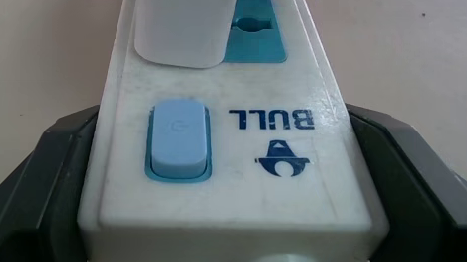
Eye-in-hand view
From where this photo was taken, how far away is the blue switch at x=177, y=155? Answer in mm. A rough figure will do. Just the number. 77
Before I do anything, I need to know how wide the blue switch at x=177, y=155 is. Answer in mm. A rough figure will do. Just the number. 12
